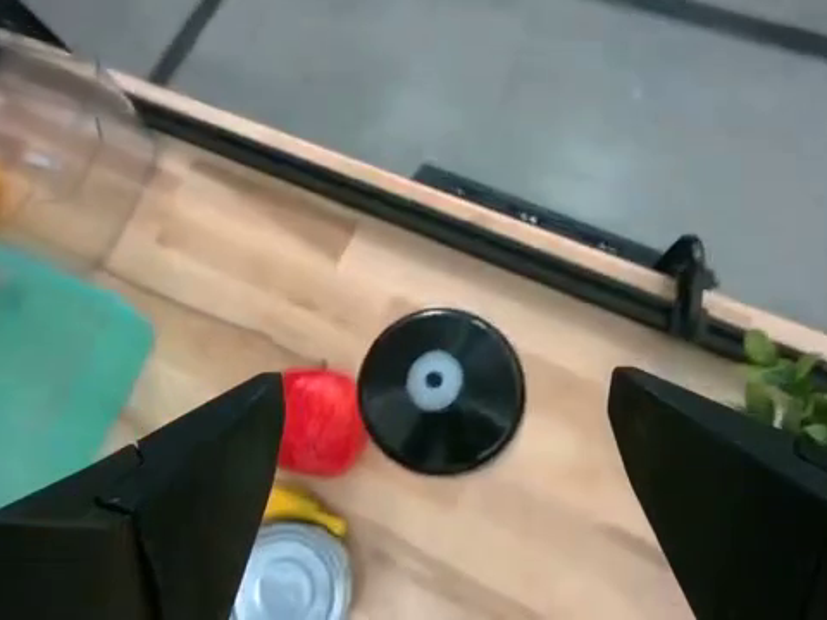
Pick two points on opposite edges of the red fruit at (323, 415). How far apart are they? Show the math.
Physical span ≈ 6.7 cm
Edges: (320, 474), (327, 370)
Span in pixels = √((327 − 320)² + (474 − 370)²) = 104 px
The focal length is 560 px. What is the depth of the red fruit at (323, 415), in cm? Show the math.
Depth = focal length × physical span / span in pixels = 560 × 6.7 / 104 = 36.1 cm
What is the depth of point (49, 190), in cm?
52.5
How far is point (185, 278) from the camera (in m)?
0.481
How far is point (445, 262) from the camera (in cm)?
45.4
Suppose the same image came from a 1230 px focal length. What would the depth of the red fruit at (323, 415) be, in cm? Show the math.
Depth = focal length × physical span / span in pixels = 1230 × 6.7 / 104 = 79.2 cm
